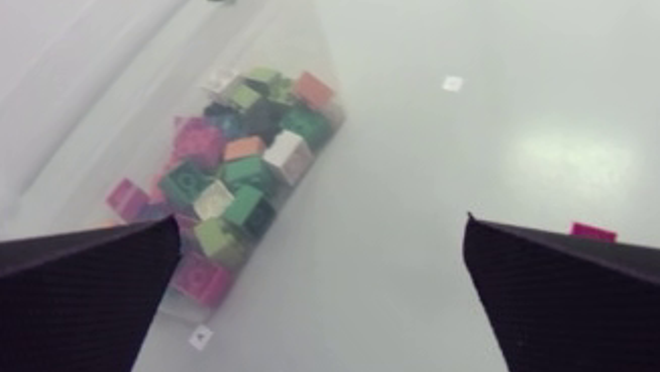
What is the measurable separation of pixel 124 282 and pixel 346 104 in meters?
0.348

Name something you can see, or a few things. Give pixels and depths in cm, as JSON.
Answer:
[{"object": "container", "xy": [77, 85], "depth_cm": 33.4}]

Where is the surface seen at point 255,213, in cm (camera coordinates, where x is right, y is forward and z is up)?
(-5.5, 33.9, -2.1)

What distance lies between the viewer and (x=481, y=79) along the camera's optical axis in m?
0.373

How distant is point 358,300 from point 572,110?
22.0 centimetres

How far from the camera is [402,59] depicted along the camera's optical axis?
41.8 cm

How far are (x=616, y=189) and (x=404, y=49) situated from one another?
0.239 m

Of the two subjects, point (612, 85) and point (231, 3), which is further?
point (612, 85)

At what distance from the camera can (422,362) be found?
27.1 centimetres

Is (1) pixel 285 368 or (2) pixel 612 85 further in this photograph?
(2) pixel 612 85

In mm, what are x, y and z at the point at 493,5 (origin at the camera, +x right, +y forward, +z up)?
(168, 417, 178)

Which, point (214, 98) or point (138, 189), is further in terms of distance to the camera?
point (214, 98)

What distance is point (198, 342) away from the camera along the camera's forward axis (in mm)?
329

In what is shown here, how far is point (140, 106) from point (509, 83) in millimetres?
292

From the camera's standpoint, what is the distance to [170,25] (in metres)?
0.387

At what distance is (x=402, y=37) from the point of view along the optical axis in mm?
434

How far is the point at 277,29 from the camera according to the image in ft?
0.929

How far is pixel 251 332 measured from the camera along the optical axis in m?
0.321
